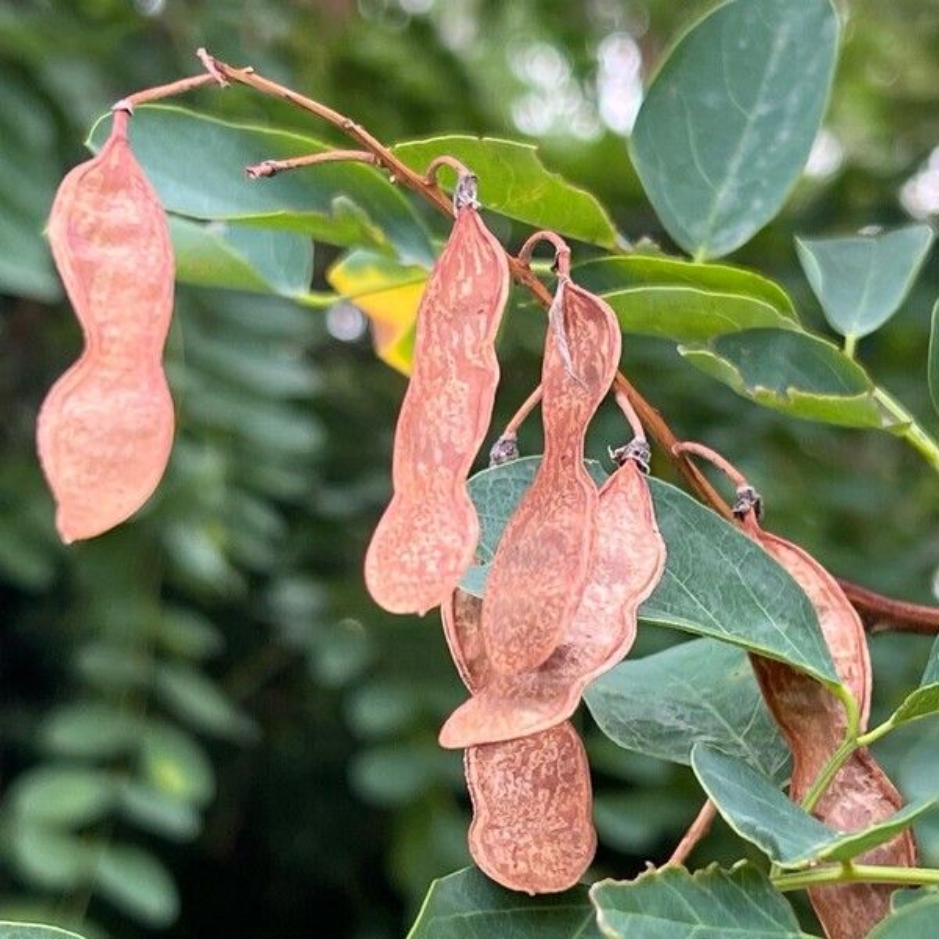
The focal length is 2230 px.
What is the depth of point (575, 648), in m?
0.24
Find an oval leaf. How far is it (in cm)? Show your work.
Position in the image: (690, 576)
Edges: (471, 482), (819, 629)
Size in pixels = sqrt((819 - 471)^2 + (629 - 482)^2) = 378 px
Real size: about 4.3 cm
Depth = focal length * real size / size in pixels = 2230 * 4.3 / 378 = 25.4 cm
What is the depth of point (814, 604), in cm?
26.2
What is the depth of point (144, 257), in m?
0.24
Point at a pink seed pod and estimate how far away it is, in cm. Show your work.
Position in the image: (443, 421)
Edges: (409, 612), (471, 177)
Size in pixels = sqrt((471 - 409)^2 + (612 - 177)^2) = 439 px
Real size: about 4.7 cm
Depth = focal length * real size / size in pixels = 2230 * 4.7 / 439 = 23.9 cm
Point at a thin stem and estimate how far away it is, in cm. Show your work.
Position in the image: (839, 751)
Edges: (809, 811), (853, 697)
Size in pixels = sqrt((853 - 809)^2 + (811 - 697)^2) = 122 px
Real size: about 1.4 cm
Depth = focal length * real size / size in pixels = 2230 * 1.4 / 122 = 25.6 cm
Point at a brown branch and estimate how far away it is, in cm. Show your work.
Position in the image: (307, 161)
Edges: (244, 171), (373, 154)
Size in pixels = sqrt((373 - 244)^2 + (171 - 154)^2) = 130 px
Real size: about 1.5 cm
Depth = focal length * real size / size in pixels = 2230 * 1.5 / 130 = 25.7 cm
